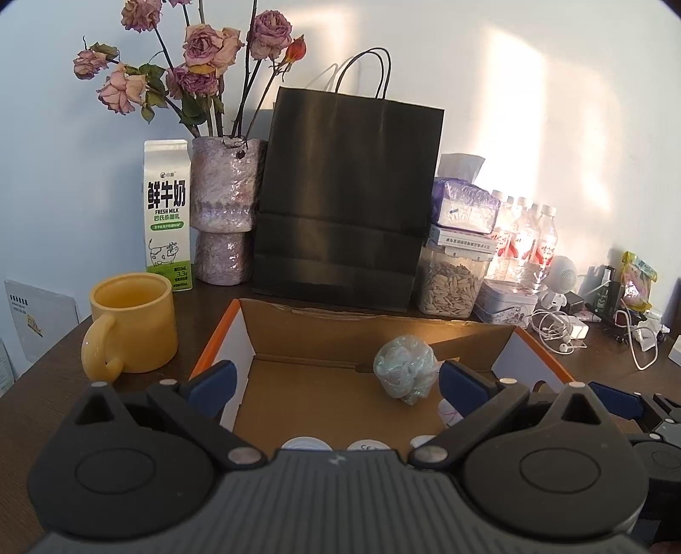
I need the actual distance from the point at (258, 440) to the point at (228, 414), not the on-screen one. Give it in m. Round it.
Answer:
0.03 m.
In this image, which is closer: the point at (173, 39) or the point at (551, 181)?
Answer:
The point at (173, 39).
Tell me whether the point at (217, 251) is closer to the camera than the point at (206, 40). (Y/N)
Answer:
N.
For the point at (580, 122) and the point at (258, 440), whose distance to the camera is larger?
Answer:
The point at (580, 122).
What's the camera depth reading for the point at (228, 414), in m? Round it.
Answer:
0.24 m.
